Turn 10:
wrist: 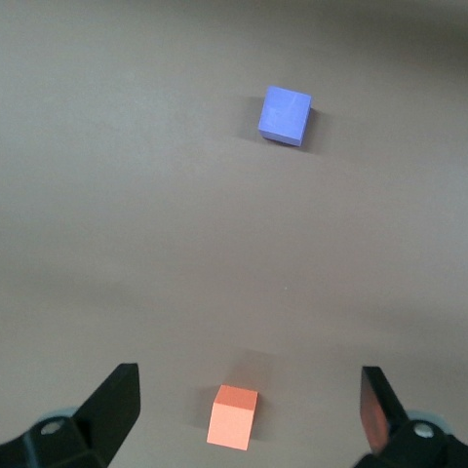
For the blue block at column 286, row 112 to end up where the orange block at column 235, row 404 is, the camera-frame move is 7 centimetres left, 41 centimetres down and 6 centimetres forward.
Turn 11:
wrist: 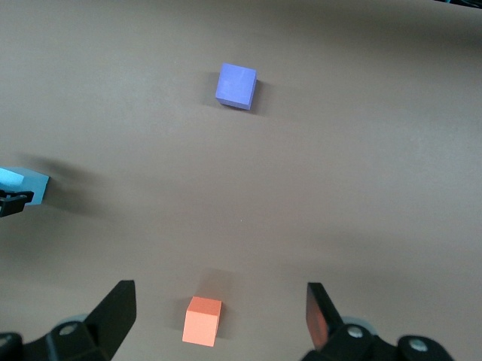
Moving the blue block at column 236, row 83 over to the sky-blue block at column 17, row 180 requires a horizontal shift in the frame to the left.
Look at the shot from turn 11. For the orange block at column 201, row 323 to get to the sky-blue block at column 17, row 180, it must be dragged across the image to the left.
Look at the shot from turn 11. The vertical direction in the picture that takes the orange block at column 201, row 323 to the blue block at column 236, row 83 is up.
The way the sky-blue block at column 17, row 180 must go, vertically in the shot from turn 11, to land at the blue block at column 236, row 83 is up.
